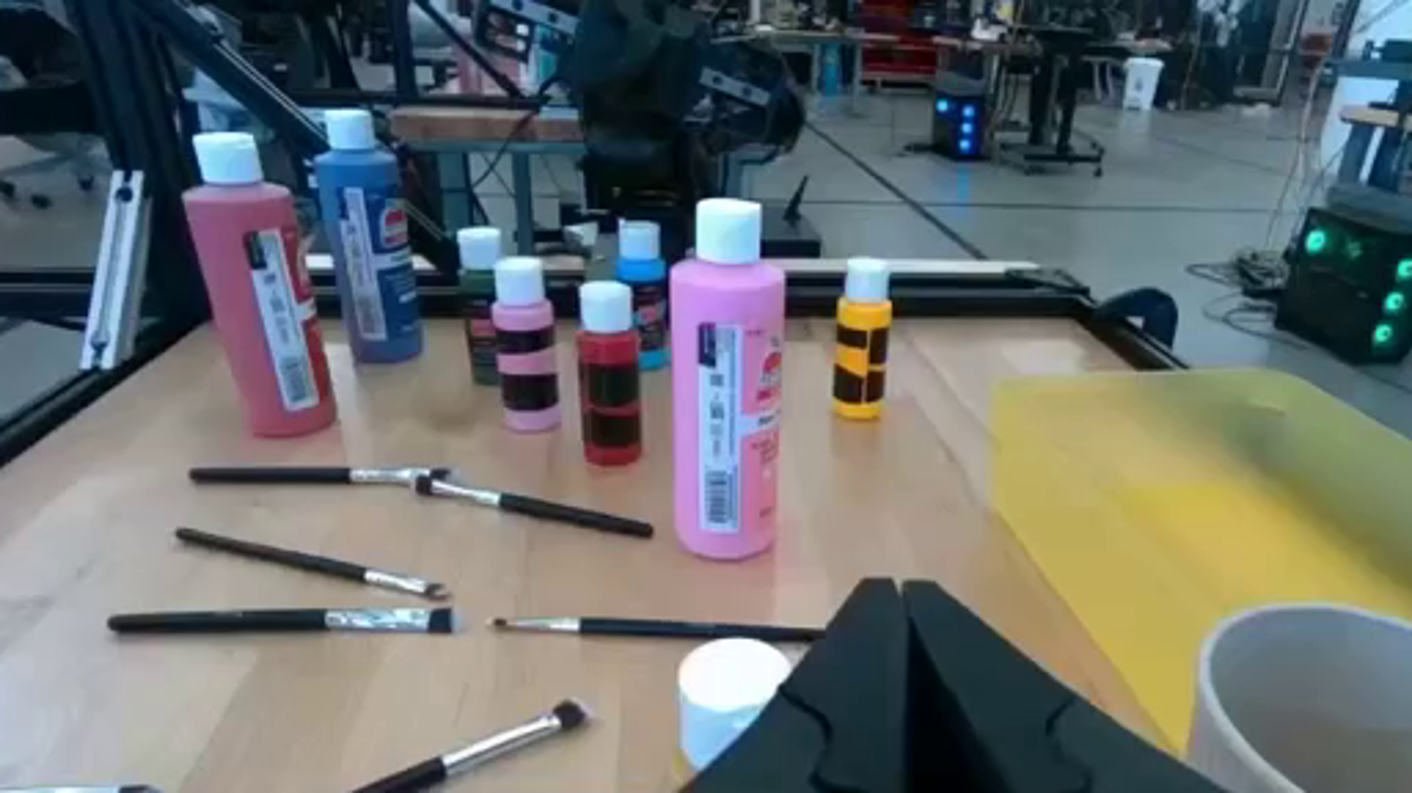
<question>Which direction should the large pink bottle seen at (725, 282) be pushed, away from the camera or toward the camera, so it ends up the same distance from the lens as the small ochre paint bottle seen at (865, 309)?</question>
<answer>Away from the camera.</answer>
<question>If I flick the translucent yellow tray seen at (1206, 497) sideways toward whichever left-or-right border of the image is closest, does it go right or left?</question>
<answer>Right.</answer>
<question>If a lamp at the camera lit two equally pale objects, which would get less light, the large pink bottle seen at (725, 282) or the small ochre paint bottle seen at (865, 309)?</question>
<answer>The small ochre paint bottle.</answer>
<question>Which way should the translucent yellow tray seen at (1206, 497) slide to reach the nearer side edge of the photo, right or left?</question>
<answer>Right.</answer>
